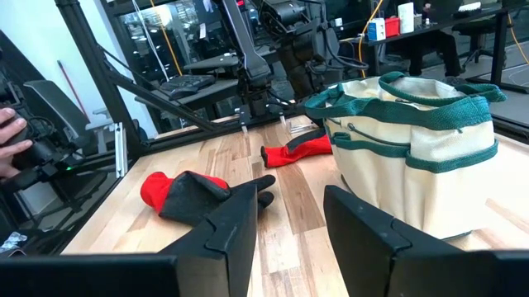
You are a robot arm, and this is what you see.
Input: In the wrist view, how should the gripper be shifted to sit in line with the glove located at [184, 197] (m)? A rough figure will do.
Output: 0.14 m left / 0.17 m down
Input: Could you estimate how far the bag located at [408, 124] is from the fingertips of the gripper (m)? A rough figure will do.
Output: about 0.16 m
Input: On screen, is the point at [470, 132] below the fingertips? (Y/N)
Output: N
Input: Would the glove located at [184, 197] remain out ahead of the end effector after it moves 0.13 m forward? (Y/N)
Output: Y
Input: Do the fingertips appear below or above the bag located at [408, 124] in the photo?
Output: below
